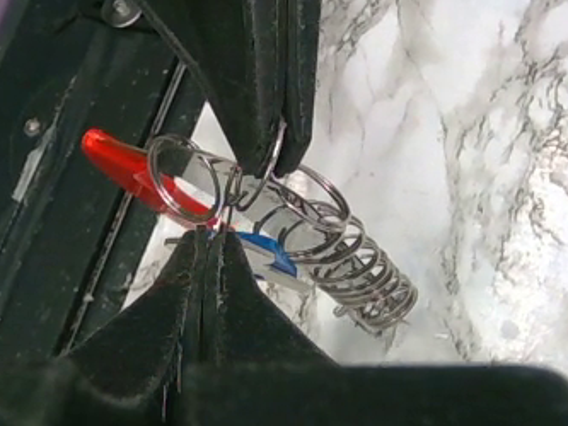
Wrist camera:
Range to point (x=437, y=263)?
About 14.4 inches.
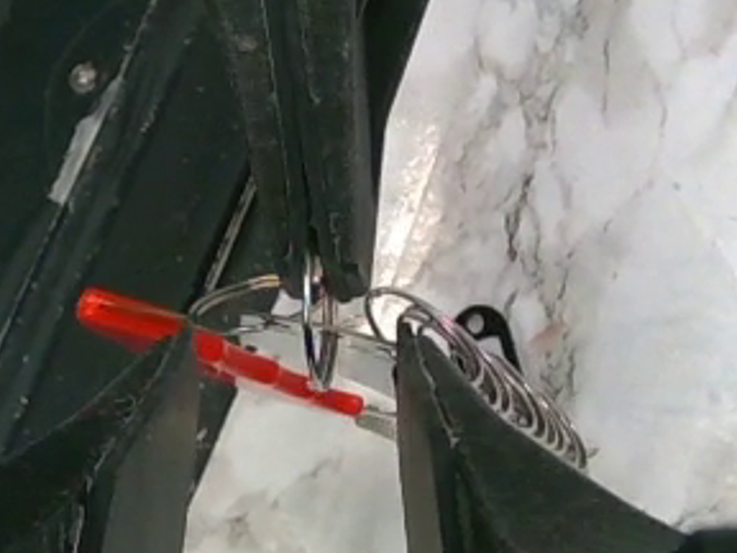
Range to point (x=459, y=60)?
About 14.1 inches.
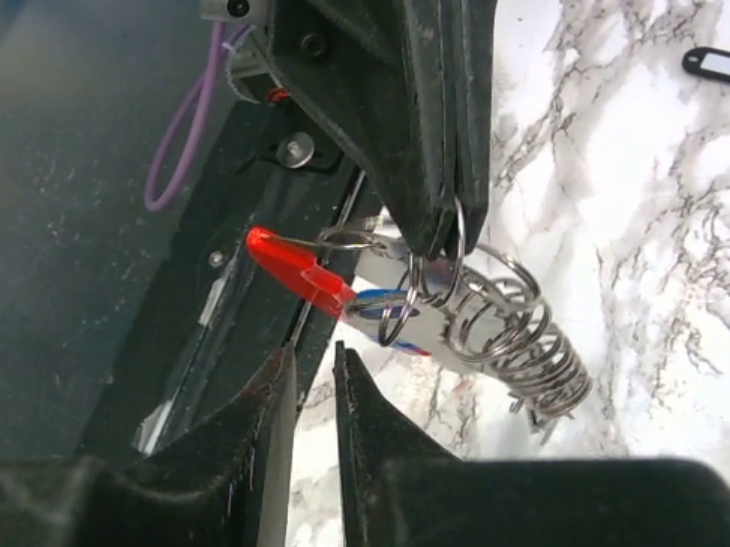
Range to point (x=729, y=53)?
About 14.8 inches.
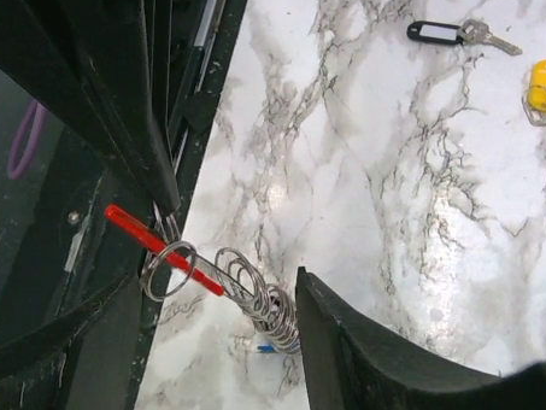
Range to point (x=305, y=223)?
About 14.9 inches.
